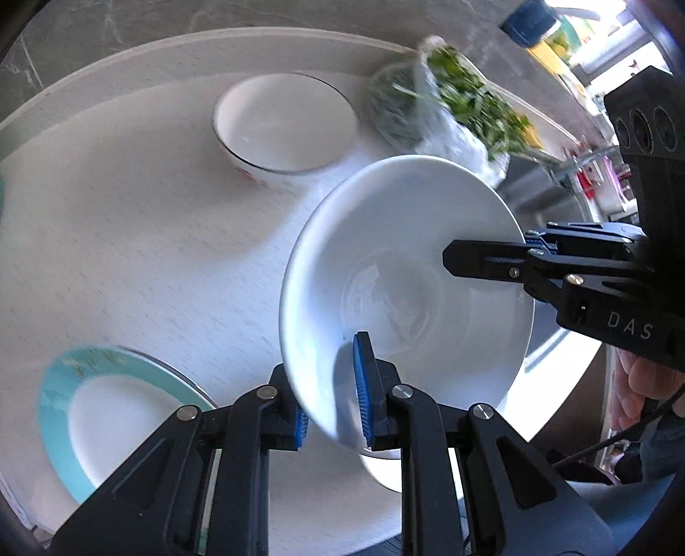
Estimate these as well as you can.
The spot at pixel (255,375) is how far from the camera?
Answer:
Approximately 23.9 cm.
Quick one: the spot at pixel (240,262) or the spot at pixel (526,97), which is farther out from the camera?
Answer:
Farther: the spot at pixel (526,97)
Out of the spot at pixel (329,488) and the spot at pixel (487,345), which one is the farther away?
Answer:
Probably the spot at pixel (329,488).
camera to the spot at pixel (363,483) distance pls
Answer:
24.9 cm from the camera.
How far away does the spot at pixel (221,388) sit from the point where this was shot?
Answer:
It's about 22.5 cm away.
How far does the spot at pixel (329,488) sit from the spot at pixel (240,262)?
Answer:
Around 27.5 cm, point to point.
